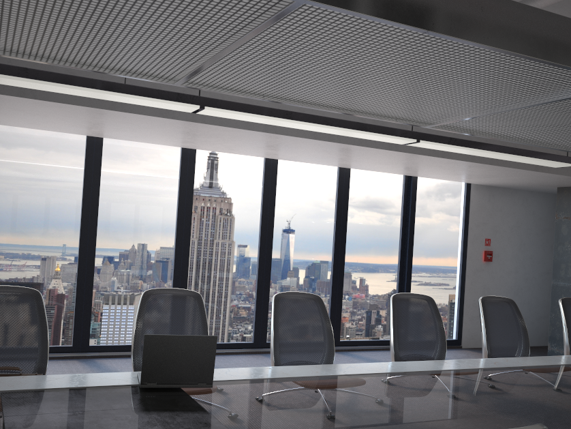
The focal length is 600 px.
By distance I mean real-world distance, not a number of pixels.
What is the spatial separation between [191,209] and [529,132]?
14.9 feet

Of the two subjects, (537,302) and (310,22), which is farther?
(537,302)

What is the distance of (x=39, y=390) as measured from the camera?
111 inches

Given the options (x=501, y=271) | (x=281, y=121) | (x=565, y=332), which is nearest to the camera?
(x=281, y=121)

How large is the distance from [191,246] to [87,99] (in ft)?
9.36

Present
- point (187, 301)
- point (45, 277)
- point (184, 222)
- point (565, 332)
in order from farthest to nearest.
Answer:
point (184, 222) > point (45, 277) > point (565, 332) > point (187, 301)

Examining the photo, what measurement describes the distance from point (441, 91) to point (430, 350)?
239cm

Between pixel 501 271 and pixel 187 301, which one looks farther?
pixel 501 271

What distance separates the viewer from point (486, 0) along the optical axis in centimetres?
225

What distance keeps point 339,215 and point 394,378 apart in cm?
500

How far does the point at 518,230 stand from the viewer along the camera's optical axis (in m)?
10.0

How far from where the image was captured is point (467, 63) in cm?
253

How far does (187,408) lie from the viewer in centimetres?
271

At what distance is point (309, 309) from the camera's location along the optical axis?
13.9 feet

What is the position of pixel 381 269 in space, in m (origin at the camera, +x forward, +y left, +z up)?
(8.86, -1.39, -0.80)

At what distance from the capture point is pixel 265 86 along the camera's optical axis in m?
3.12

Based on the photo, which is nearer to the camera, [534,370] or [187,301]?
[187,301]

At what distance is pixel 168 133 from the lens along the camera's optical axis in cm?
624

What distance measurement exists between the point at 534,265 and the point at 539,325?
1017 millimetres

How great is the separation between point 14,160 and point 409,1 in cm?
567

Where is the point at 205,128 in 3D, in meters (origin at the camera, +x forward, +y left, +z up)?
(5.82, 0.77, 0.83)

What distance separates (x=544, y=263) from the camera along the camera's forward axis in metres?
10.3

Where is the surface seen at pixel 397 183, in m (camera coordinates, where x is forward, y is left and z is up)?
(9.00, -1.65, 0.46)
